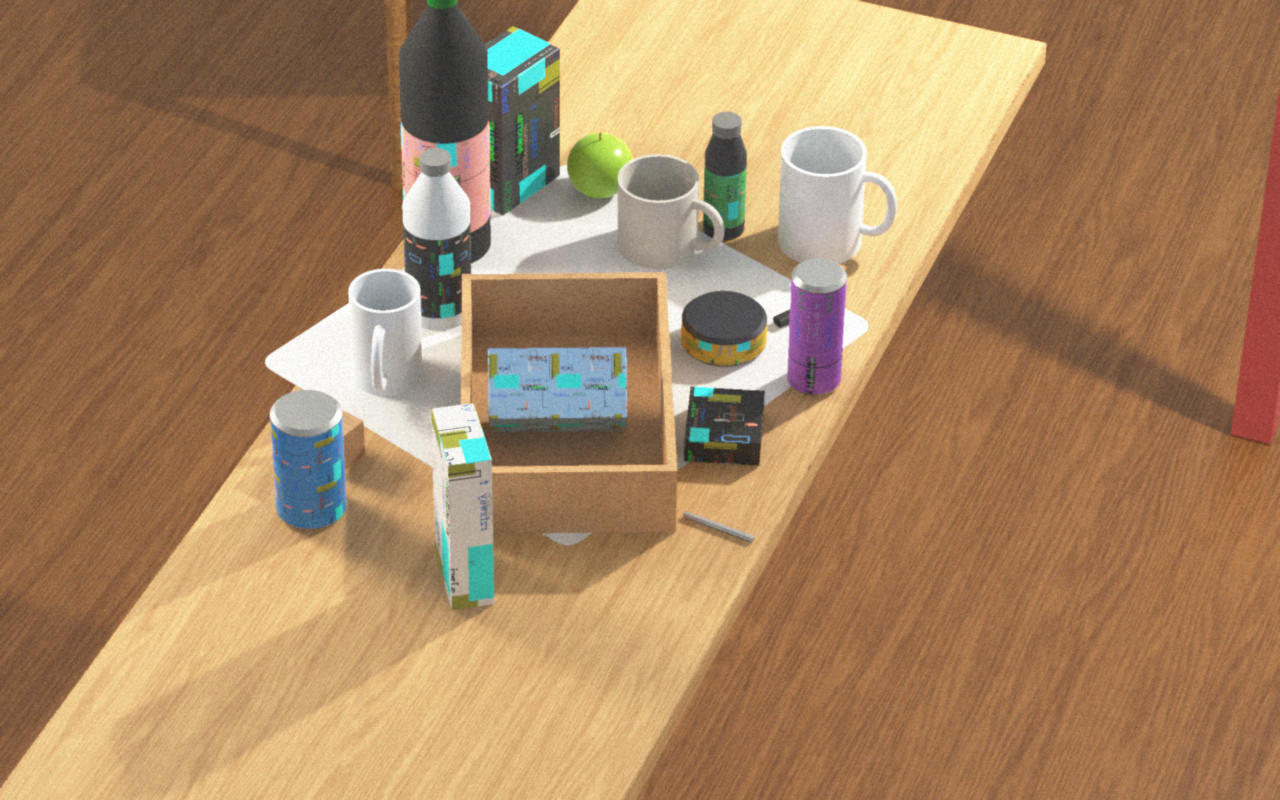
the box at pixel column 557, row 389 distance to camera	3.69 m.
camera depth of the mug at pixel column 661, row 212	3.92 m.
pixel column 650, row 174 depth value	3.98 m.
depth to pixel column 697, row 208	3.93 m.
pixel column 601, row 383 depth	3.70 m.
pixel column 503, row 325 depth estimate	3.86 m.
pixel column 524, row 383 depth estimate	3.69 m.
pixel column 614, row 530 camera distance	3.65 m.
